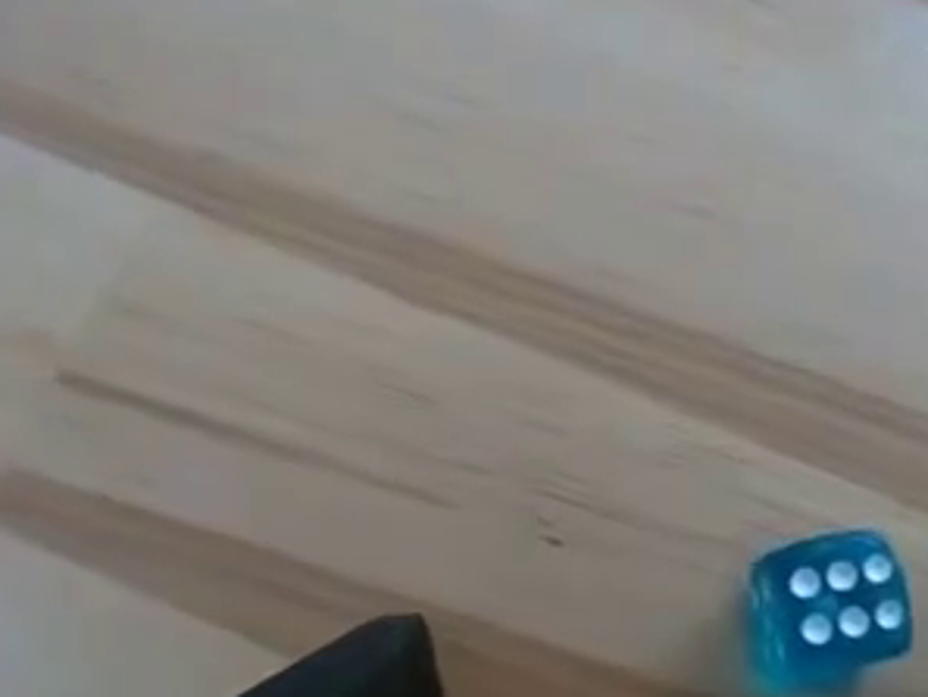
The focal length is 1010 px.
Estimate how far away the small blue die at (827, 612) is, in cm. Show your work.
Actual size ≈ 1.5 cm
Edges: (751, 612), (910, 612)
Apparent size = 910 − 751 = 159 px
Depth = focal length × actual size ÷ apparent size = 1010 × 1.5 ÷ 159 = 9.5 cm
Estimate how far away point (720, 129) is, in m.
0.113
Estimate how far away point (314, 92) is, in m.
0.110
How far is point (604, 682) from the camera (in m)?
0.097
